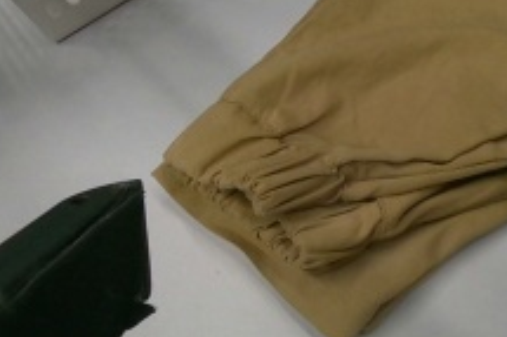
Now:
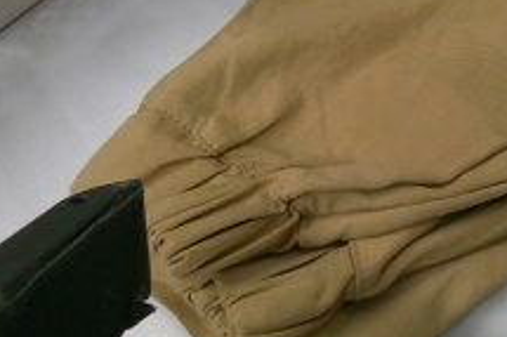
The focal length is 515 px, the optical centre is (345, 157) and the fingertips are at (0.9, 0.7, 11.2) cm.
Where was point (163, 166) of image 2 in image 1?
[242, 141]
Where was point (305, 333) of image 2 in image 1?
[346, 257]
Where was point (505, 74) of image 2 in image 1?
[490, 93]
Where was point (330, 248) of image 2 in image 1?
[363, 203]
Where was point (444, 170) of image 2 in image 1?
[445, 153]
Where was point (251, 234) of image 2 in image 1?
[311, 187]
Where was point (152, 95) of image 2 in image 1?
[231, 90]
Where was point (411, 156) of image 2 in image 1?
[421, 144]
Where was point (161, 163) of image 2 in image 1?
[240, 139]
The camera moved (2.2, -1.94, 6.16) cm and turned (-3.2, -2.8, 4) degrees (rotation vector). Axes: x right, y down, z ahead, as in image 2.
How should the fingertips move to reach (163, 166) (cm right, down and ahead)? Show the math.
Match in image 1: (242, 141)
Lens distortion: small
With the camera's turn undone = (242, 141) rotated by (3.2, 2.8, -4) degrees = (266, 119)
Disparity in x = 266 - 163 = 103 px
Pixels from centre = 266 - 345 = -79 px
Depth = (focal length × move right - pixels from centre × move ahead) / disparity = (515 × 2.2 - (-79) × 6.16) / 103 = (1133 - (-486.64)) / 103 = 1619.64 / 103 = 15.7 cm
Right of the camera = (x - centre x) × depth / focal length = (163 - 345) × 15.7 / 515 = -5.5 cm
Down from the camera = (y - centre y) × depth / focal length = (166 - 157) × 15.7 / 515 = 0.3 cm
From the fingertips = (right, down, depth) - fingertips = (-5.5, 0.3, 15.7) - (0.9, 0.7, 11.2) = (-6.4, -0.4, 4.5) cm
Between the fingers? no
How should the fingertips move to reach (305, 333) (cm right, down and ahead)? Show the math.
Match in image 1: (346, 257)
Lens distortion: small
With the camera's turn undone = (346, 257) rotated by (3.2, 2.8, -4) degrees = (377, 226)
Disparity in y = 226 - 333 = -107 px
Pixels from centre = 226 - 157 = 69 px
Depth = (focal length × move down - pixels from centre × move ahead) / disparity = (515 × (-1.94) - 69 × 6.16) / (-107) = (-999.1 - 425.04) / (-107) = -1424.14 / (-107) = 13.3 cm
Right of the camera = (x - centre x) × depth / focal length = (305 - 345) × 13.3 / 515 = -1.0 cm
Down from the camera = (y - centre y) × depth / focal length = (333 - 157) × 13.3 / 515 = 4.5 cm
From the fingertips = (right, down, depth) - fingertips = (-1.0, 4.5, 13.3) - (0.9, 0.7, 11.2) = (-1.9, 3.8, 2.1) cm
Between the fingers? no
